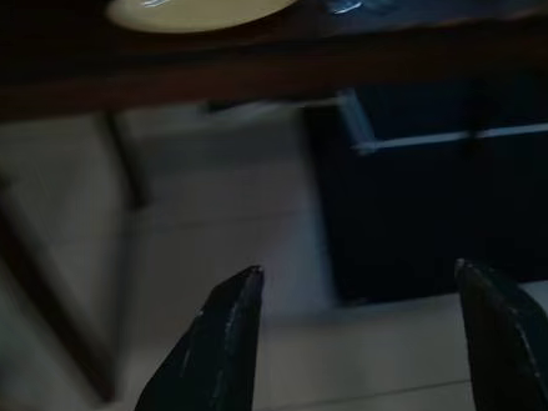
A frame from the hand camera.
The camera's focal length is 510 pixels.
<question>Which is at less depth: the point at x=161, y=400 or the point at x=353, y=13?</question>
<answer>the point at x=161, y=400</answer>
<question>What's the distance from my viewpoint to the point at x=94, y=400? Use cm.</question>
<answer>100.1 centimetres</answer>
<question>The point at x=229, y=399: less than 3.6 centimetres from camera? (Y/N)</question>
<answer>N</answer>
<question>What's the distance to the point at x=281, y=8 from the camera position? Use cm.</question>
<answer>61.5 centimetres</answer>
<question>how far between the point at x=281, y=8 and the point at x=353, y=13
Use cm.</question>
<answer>8.8 centimetres</answer>
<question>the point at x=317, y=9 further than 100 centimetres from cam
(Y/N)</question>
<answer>N</answer>
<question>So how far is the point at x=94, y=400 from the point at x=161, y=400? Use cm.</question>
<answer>104.4 centimetres</answer>
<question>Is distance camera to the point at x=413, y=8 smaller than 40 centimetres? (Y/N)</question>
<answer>N</answer>
